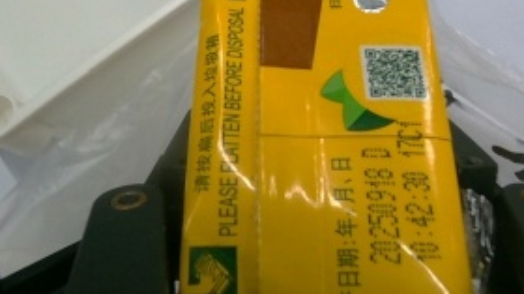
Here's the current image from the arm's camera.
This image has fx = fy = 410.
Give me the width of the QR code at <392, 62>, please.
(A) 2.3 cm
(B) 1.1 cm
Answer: B
